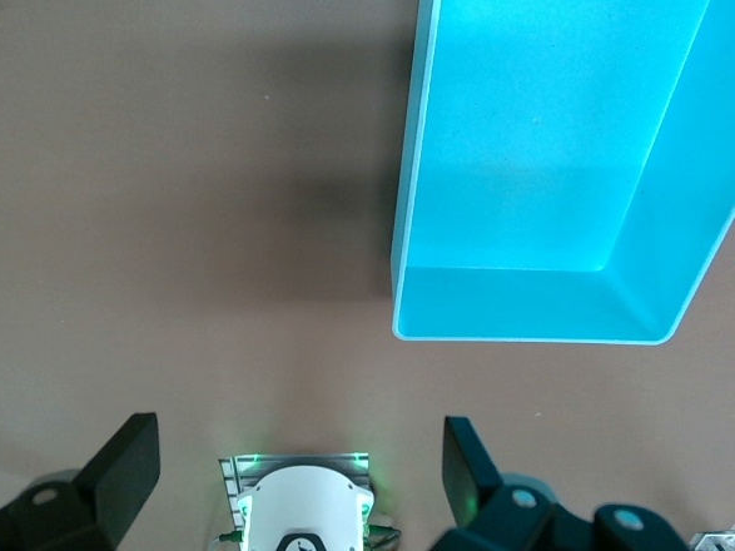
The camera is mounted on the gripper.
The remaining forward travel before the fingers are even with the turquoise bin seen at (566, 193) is 0.290 meters.
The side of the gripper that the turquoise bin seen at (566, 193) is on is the right.
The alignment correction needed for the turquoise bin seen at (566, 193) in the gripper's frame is 0.225 meters to the right and 0.081 meters up.
